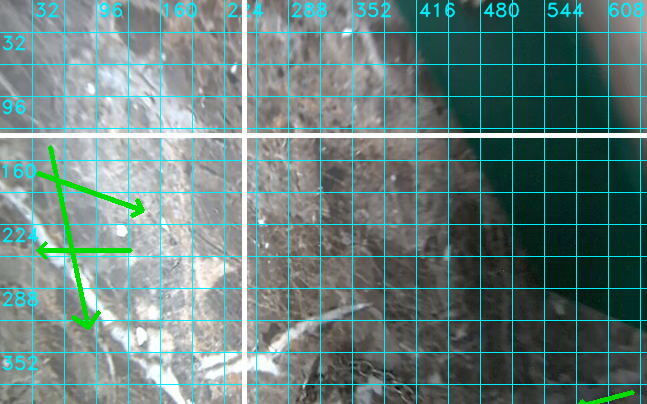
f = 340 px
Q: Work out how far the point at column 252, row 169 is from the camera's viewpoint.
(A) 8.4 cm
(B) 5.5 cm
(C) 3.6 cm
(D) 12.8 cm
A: D
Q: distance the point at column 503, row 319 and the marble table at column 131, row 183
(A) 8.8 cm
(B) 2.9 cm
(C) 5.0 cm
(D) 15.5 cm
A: D
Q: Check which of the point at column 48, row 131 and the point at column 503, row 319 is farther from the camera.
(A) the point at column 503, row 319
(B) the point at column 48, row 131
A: A
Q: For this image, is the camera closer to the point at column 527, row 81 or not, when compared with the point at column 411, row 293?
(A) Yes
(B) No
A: A
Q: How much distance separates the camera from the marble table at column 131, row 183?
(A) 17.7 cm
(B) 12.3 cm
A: B
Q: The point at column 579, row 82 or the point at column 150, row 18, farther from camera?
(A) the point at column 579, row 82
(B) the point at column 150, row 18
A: B
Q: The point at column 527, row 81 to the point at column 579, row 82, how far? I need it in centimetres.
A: 1.3 cm
